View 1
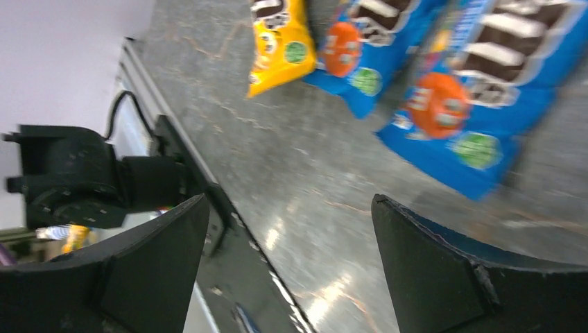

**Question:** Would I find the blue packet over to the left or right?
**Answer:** Right

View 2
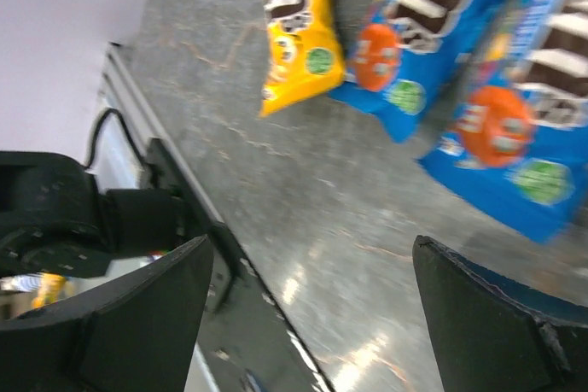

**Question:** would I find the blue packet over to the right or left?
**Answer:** Right

